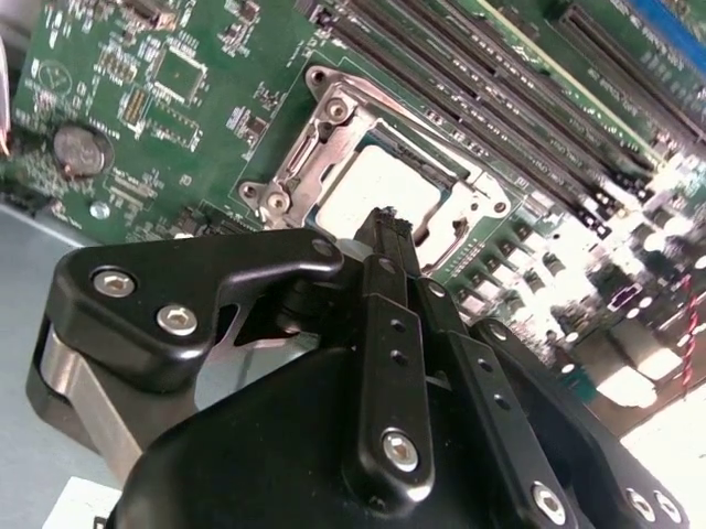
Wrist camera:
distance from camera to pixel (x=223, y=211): 195mm.
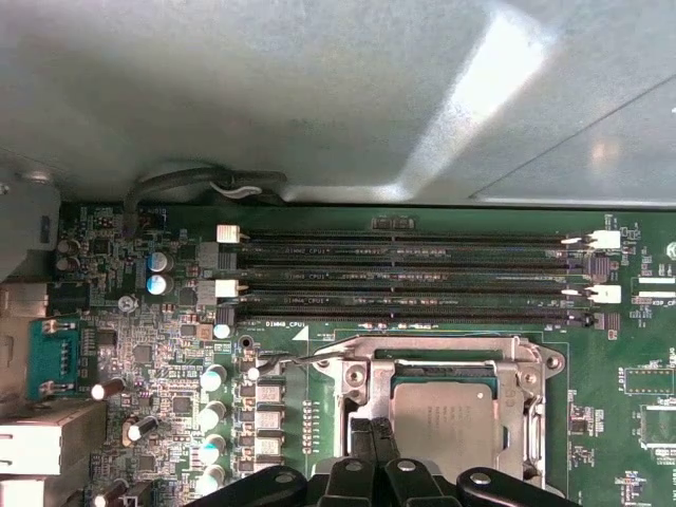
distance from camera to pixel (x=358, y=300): 171mm.
